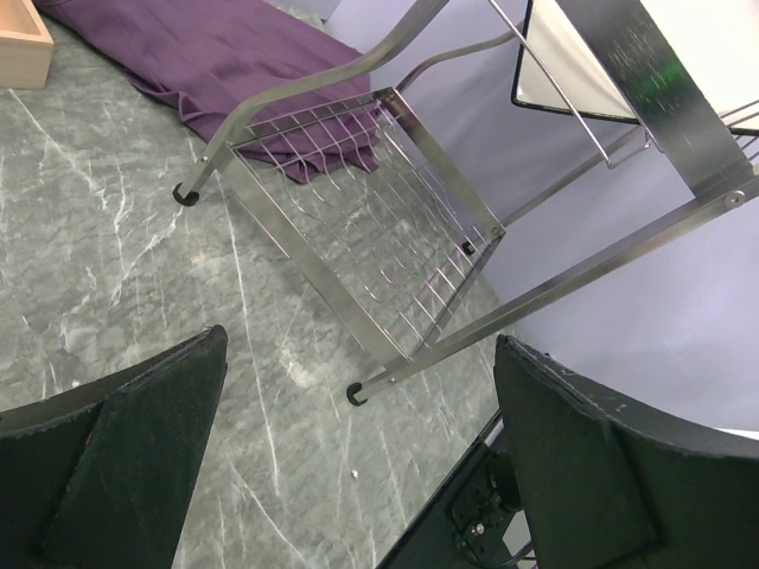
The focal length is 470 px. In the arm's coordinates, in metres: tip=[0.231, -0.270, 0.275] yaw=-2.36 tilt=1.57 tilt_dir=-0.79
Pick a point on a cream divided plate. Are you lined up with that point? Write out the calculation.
Cream divided plate: at (713, 36)
Where the gripper would land, going straight down: (121, 501)
Gap right in the picture ≈ 0.185 m
Gap up in the picture ≈ 0.256 m
Picture right, in the arm's axes = (cos(yaw), sin(yaw)) = (cos(-2.36), sin(-2.36)) = (-0.710, -0.704)
Picture up, in the arm's axes = (-sin(yaw), cos(yaw)) = (0.704, -0.710)
Move = gap right × picture right + gap up × picture up = 0.185 × (-0.710, -0.704) + 0.256 × (0.704, -0.710) = (0.049, -0.312) m
New position = tip + move = (0.231, -0.270) + (0.049, -0.312) = (0.280, -0.582) m
Distance to move = √(0.049² + (-0.312)²) = 0.316 m
Lined up (within 0.02 m)? 0.316 ≥ 0.02, so no
